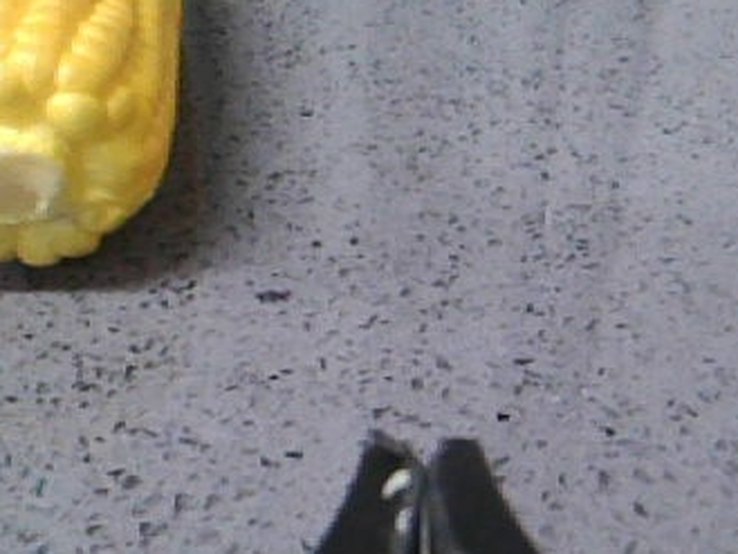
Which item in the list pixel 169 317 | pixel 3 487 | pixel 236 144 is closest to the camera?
pixel 3 487

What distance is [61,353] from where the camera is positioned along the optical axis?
19.6 cm

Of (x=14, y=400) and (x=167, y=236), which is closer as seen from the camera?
(x=14, y=400)

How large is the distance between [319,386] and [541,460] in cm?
4.0

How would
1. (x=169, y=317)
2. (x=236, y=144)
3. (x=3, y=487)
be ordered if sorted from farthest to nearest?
(x=236, y=144), (x=169, y=317), (x=3, y=487)

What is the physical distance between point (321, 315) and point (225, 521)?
0.158 feet

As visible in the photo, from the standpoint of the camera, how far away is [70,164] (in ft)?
0.615

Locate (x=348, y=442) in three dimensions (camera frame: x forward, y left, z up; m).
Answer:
(0.181, 0.003, -0.027)

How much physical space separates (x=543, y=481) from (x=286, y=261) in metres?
0.070

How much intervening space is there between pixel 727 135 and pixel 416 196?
80mm

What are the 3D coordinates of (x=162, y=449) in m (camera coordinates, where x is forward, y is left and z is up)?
(0.179, 0.033, -0.027)

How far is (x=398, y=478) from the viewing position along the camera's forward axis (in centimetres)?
10.3

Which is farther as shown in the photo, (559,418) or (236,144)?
(236,144)

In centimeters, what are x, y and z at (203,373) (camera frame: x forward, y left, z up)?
(19.2, 2.9, -1.7)

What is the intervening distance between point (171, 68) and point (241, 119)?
0.043 meters

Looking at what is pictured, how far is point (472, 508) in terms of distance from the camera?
97 mm

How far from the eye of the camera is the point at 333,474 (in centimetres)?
17.6

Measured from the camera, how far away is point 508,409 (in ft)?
0.614

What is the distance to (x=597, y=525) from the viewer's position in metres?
0.169

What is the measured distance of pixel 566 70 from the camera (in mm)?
279

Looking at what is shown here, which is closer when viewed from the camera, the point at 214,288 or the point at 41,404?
the point at 41,404

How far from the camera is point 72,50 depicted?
18.8 cm
